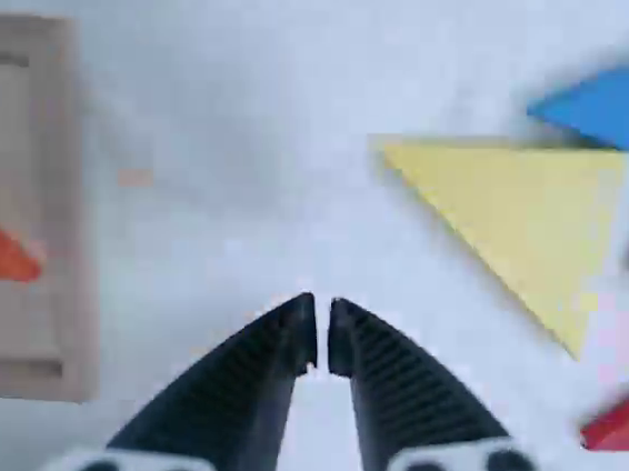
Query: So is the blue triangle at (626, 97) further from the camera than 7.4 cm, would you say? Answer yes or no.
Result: Yes
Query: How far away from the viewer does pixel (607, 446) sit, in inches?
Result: 6 in
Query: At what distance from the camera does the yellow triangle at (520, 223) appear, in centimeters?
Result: 14 cm
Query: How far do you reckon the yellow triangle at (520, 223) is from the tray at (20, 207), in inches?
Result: 6 in
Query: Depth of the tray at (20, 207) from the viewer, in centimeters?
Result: 16 cm
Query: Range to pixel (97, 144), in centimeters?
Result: 15 cm
